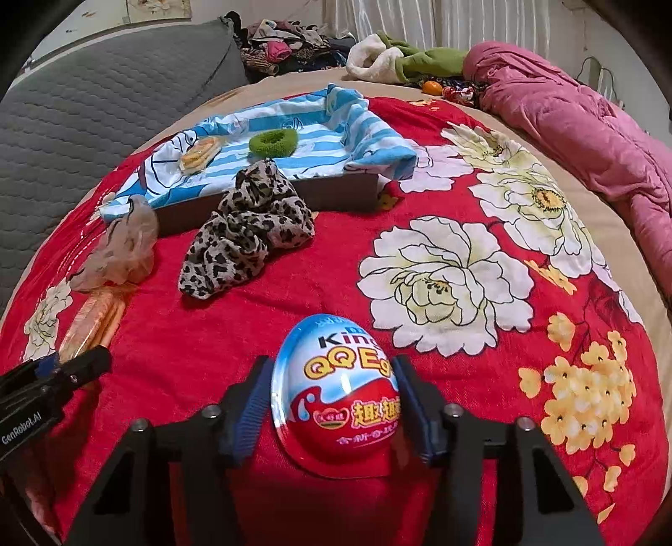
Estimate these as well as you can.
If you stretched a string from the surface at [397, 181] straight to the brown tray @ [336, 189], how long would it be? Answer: Just about 67 mm.
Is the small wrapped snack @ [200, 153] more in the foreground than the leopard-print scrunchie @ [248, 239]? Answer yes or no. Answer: No
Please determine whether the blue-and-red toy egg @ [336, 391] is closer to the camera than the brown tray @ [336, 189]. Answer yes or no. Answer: Yes
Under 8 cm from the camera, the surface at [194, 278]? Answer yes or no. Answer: No
